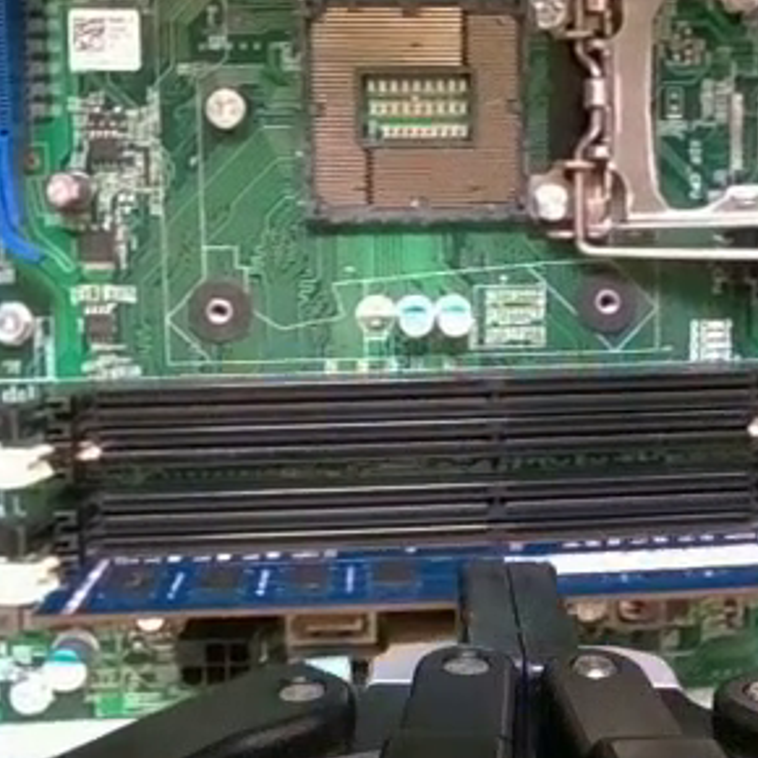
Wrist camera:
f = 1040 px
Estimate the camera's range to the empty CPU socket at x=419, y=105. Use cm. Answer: I'd estimate 19.7 cm.
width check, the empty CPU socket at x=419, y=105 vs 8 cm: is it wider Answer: No
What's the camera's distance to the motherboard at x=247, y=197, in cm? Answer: 19.7 cm, roughly.
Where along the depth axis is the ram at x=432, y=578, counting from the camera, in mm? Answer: Maybe 186 mm.
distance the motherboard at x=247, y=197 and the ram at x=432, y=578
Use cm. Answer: Straight line: 7.9 cm.
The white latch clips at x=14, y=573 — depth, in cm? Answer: It's roughly 18.3 cm from the lens.
